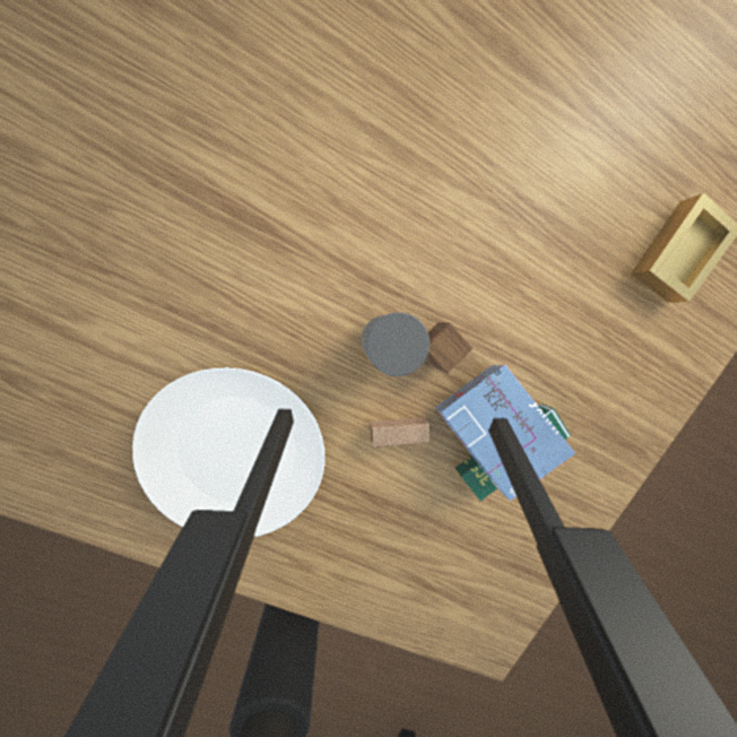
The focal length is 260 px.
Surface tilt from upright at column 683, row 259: 90 degrees
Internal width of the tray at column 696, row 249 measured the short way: 37 mm
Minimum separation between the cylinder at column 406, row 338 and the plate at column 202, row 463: 73 mm
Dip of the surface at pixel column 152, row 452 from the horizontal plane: 24 degrees
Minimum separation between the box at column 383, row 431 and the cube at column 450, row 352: 51 mm
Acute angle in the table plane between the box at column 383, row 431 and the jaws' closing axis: 5 degrees
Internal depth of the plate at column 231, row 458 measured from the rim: 13 mm
